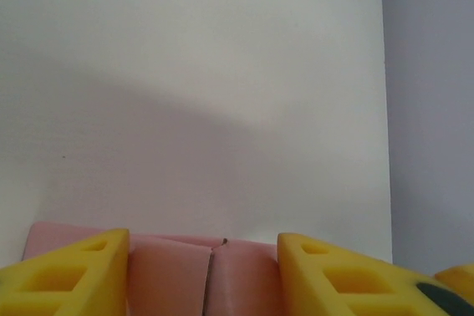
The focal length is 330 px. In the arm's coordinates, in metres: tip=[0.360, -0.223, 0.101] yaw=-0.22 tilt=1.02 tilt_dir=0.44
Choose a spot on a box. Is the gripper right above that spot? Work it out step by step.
Box: at (209, 283)
Spot straight below the gripper: (211, 248)
Error right in the picture ≈ -0.014 m
Error up in the picture ≈ -0.003 m
Picture right, in the arm's axes = (cos(yaw), sin(yaw)) = (cos(-0.22), sin(-0.22)) = (0.976, -0.218)
Picture up, in the arm's axes = (-sin(yaw), cos(yaw)) = (0.218, 0.976)
Move = error right × picture right + error up × picture up = -0.014 × (0.976, -0.218) + (-0.003) × (0.218, 0.976) = (-0.014, 0.000) m
Target = tip + move = (0.360, -0.223) + (-0.014, 0.000) = (0.346, -0.223) m
Distance to move = √((-0.014)² + 0.000²) = 0.014 m
Lined up (within 0.02 m)? 0.014 < 0.02, so yes
